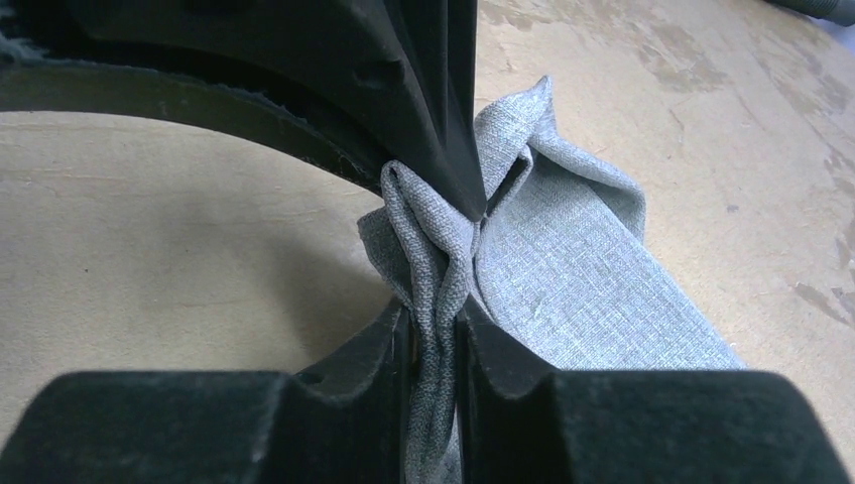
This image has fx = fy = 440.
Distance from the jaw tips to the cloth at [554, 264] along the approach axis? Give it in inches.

1.0 in

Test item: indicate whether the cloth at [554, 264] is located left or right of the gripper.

right

